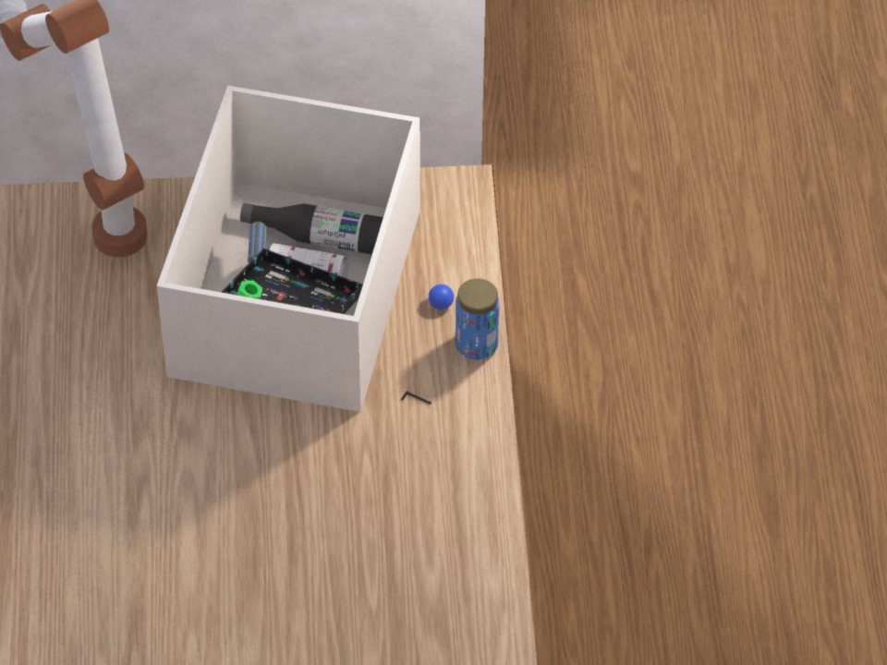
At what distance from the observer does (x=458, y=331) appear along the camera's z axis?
182.79 inches

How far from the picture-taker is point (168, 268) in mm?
4504

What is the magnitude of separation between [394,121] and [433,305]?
286 millimetres

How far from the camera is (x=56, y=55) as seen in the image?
515.3cm

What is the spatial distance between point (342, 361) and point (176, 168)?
979 mm

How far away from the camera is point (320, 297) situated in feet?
15.218

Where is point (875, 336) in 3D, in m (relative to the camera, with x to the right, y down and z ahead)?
(0.812, 0.008, 5.822)

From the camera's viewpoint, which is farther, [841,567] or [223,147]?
[841,567]

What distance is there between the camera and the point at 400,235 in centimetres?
470.2

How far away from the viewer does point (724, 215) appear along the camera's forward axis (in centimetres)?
600.0

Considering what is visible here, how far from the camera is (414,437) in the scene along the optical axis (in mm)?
4593

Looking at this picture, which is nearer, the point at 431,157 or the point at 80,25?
the point at 80,25

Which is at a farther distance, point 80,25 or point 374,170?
point 374,170

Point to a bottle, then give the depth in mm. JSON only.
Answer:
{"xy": [319, 225], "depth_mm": 4766}

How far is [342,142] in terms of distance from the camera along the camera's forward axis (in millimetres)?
4756

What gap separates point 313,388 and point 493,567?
396 mm

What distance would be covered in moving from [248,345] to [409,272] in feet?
1.148

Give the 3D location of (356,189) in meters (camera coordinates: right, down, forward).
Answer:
(-0.136, -0.223, 4.838)

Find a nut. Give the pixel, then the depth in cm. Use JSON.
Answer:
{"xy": [250, 288], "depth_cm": 458.2}
